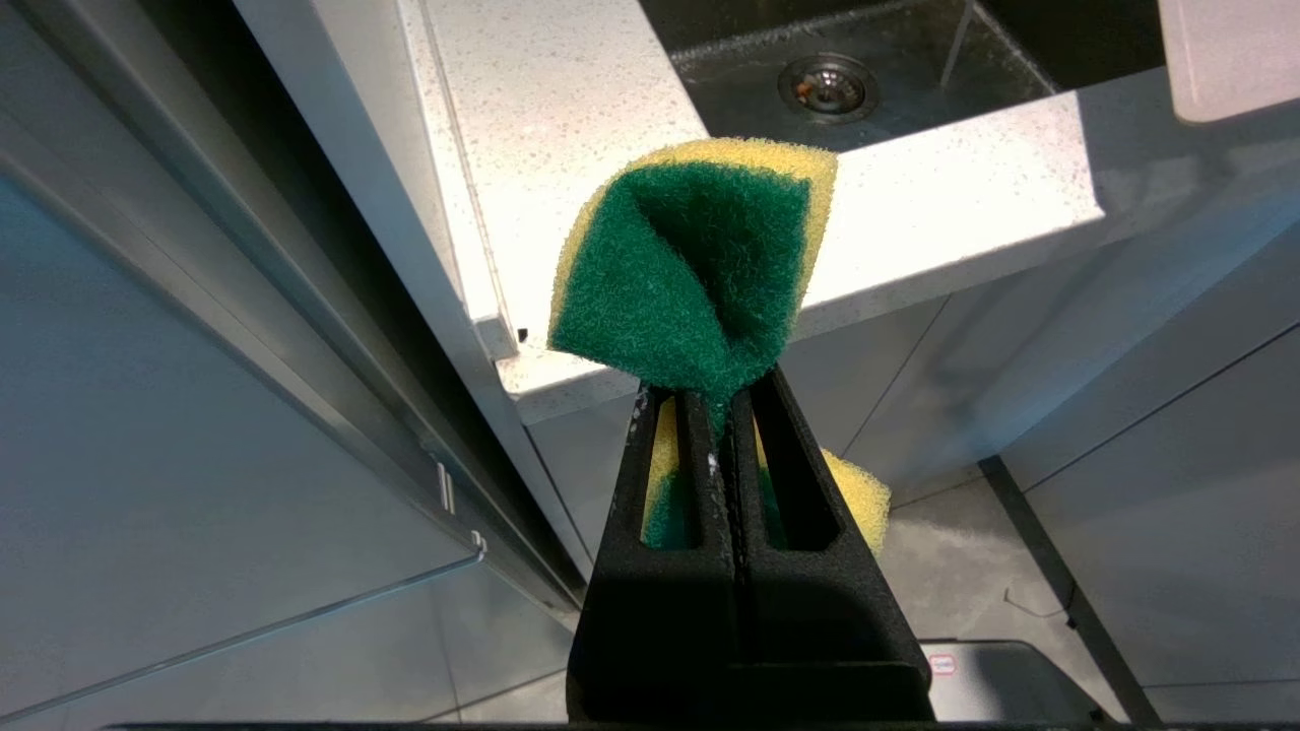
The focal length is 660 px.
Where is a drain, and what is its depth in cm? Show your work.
Location: (828, 87)
Endpoints: (778, 88), (878, 88)
Apparent span = 878 − 778 = 100 px
Real span ≈ 11.8 cm
Distance from the camera = focal length × real span / apparent span = 660 × 11.8 / 100 = 77.9 cm
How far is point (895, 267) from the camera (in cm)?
37.1
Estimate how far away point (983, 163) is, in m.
0.406
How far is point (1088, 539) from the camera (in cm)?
97.9
